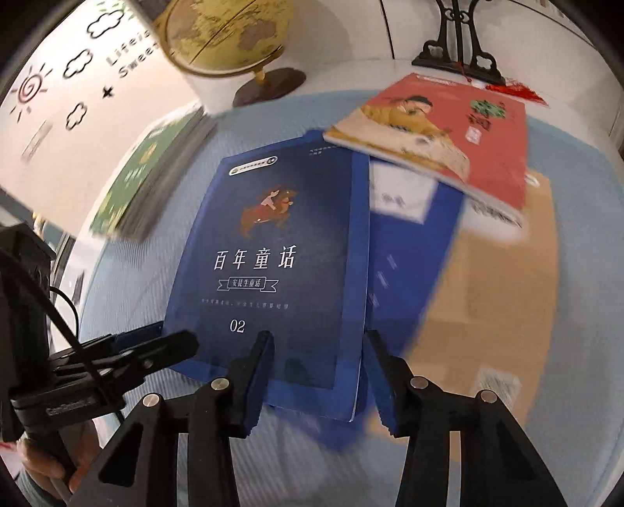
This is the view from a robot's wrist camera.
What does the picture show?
A black gripper is over a round table with a light blue cover, holding books, a brown envelope-like packet and a globe, while a hand is visible at the lower left.
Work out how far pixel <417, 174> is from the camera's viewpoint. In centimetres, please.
16.0
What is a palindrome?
It is a word or phrase that reads the same forwards and backwards.
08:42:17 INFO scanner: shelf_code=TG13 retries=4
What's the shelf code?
TG13
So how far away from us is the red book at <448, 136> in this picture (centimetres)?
16.2
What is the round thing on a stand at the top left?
A globe.
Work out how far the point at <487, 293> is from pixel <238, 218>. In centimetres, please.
19.2
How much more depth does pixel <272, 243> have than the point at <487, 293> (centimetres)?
5.0
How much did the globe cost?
I can't tell the globe's price from the photo.
